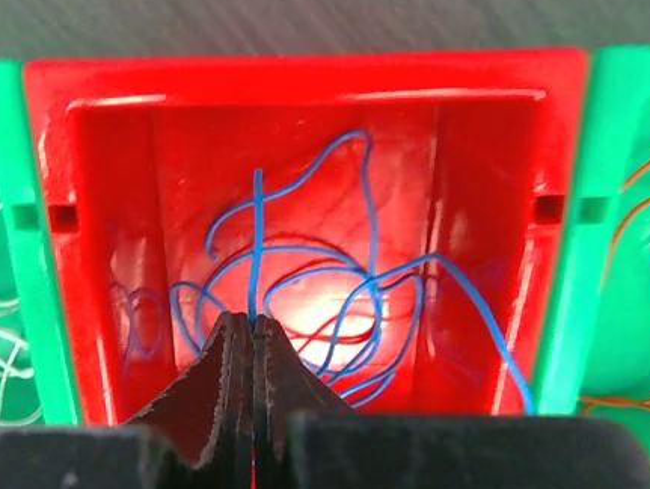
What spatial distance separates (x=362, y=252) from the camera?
0.222 meters

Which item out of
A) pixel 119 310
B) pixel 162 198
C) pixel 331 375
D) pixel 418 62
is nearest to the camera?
pixel 418 62

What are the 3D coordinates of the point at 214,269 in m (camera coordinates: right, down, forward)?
(-0.042, 0.009, 0.221)

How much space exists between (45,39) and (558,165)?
0.161 m

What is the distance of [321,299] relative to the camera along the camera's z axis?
22.8 centimetres

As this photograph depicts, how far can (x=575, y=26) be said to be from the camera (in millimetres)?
201

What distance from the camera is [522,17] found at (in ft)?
0.652

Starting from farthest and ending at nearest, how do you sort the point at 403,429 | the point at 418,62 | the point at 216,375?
1. the point at 418,62
2. the point at 216,375
3. the point at 403,429

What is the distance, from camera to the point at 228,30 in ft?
0.632

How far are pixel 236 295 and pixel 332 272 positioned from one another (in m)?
0.038

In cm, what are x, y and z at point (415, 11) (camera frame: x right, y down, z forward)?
(2.9, -7.5, 19.5)

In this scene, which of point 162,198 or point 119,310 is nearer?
point 119,310

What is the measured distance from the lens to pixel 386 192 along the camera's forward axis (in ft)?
0.702

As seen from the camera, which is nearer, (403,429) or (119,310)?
(403,429)

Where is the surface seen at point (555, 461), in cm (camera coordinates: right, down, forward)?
(1.3, 1.2, 3.5)

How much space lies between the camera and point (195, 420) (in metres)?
0.080

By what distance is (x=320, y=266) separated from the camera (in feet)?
0.731

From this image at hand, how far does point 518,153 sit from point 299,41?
0.088 metres

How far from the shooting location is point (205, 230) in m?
0.215

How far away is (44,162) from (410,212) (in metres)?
0.130

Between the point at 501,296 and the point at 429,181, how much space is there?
0.226 feet

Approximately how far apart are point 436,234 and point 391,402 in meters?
0.076

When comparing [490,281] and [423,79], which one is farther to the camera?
[490,281]
